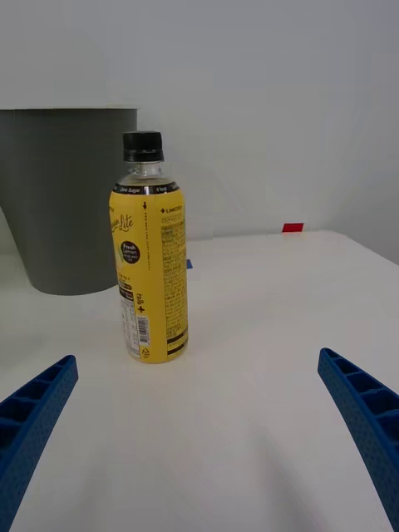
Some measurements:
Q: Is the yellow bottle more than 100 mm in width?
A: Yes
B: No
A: B: No
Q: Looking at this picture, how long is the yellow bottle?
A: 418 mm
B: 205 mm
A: B: 205 mm
